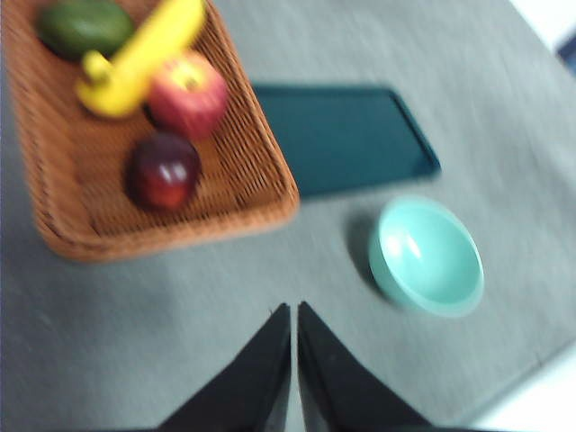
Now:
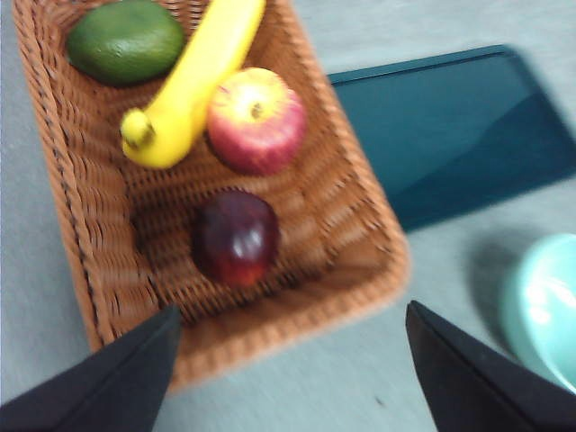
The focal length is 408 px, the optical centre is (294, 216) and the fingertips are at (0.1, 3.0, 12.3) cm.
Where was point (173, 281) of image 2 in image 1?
[106, 208]
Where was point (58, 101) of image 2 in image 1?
[28, 54]
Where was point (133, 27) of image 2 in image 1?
[96, 13]
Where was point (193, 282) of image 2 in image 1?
[123, 211]
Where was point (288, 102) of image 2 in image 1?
[215, 80]
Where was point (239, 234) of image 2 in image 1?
[169, 162]
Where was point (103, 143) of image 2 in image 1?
[58, 99]
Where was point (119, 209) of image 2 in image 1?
[66, 147]
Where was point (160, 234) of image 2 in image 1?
[98, 174]
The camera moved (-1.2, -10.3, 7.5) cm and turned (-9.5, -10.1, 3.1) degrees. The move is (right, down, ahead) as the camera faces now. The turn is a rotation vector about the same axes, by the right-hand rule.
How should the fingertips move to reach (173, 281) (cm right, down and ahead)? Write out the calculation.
Same point in image 1: (106, 208)
Lens distortion: small
Without the rotation = (106, 208) rotated by (9.5, 10.1, -3.1) degrees = (184, 150)
Shift in y = 150 - 281 = -131 px
Pixels from centre = 150 - 216 = -66 px
Depth = (focal length × move down - pixels from centre × move ahead) / shift = (408 × (-10.3) - (-66) × 7.5) / (-131) = (-4202.4 - (-495)) / (-131) = -3707.4 / (-131) = 28.3 cm
Right of the camera = (x - centre x) × depth / focal length = (173 - 294) × 28.3 / 408 = -8.4 cm
Down from the camera = (y - centre y) × depth / focal length = (281 - 216) × 28.3 / 408 = 4.5 cm
From the fingertips = (right, down, depth) - fingertips = (-8.4, 4.5, 28.3) - (0.1, 3.0, 12.3) = (-8.5, 1.5, 16.0) cm
If I closed now, would that point be between the fingertips? no
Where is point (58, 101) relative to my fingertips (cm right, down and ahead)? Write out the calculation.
Same point in image 1: (28, 54)
Lens distortion: small
Without the rotation = (28, 54) rotated by (9.5, 10.1, -3.1) degrees = (96, 3)
Shift in y = 3 - 101 = -98 px
Pixels from centre = 3 - 216 = -213 px
Depth = (focal length × move down - pixels from centre × move ahead) / shift = (408 × (-10.3) - (-213) × 7.5) / (-98) = (-4202.4 - (-1597.5)) / (-98) = -2604.9 / (-98) = 26.6 cm
Right of the camera = (x - centre x) × depth / focal length = (58 - 294) × 26.6 / 408 = -15.4 cm
Down from the camera = (y - centre y) × depth / focal length = (101 - 216) × 26.6 / 408 = -7.5 cm
From the fingertips = (right, down, depth) - fingertips = (-15.4, -7.5, 26.6) - (0.1, 3.0, 12.3) = (-15.5, -10.5, 14.3) cm
If I closed now, would that point be between the fingertips? no
